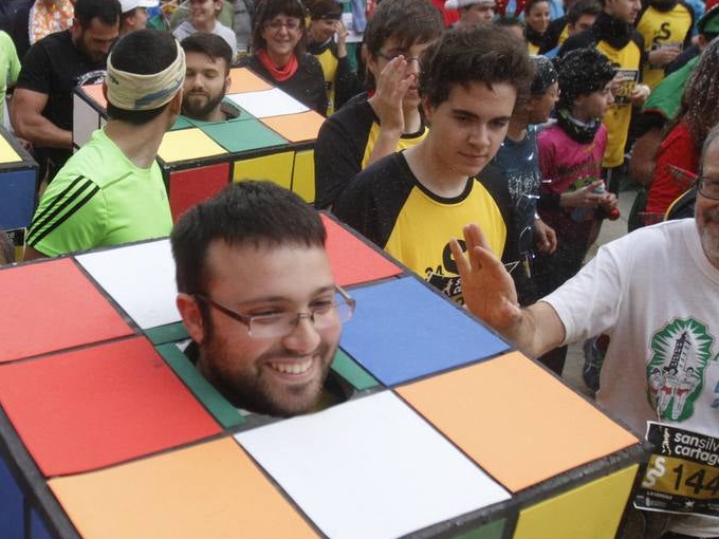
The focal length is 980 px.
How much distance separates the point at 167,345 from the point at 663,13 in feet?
22.6

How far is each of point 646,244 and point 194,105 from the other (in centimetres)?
244

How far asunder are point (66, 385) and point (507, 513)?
75 centimetres

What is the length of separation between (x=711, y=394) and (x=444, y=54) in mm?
1300

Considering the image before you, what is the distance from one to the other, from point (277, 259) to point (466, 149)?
1.44 m

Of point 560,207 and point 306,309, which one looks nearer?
point 306,309

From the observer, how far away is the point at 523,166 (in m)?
4.10

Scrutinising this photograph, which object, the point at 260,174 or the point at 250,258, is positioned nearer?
the point at 250,258

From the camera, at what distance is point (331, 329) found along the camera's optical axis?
181 cm

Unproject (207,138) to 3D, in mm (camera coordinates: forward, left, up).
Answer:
(4360, 679, 583)

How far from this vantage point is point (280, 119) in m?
4.68

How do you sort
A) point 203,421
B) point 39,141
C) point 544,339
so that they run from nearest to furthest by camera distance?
1. point 203,421
2. point 544,339
3. point 39,141

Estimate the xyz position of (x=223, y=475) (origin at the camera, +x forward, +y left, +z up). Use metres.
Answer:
(1.51, 0.21, -0.32)

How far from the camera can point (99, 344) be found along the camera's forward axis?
5.77 ft

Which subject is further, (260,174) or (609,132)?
(609,132)

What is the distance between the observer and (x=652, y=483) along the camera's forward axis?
8.52ft

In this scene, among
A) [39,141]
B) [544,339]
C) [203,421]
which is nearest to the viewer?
[203,421]

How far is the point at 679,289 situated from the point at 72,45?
3741 millimetres

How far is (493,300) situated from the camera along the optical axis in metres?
2.50

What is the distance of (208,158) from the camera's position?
4.21 meters

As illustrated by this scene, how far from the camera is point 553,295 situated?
2.67 meters

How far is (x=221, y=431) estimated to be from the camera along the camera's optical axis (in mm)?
1596

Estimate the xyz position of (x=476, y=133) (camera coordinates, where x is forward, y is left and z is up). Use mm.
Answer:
(3056, -347, 410)
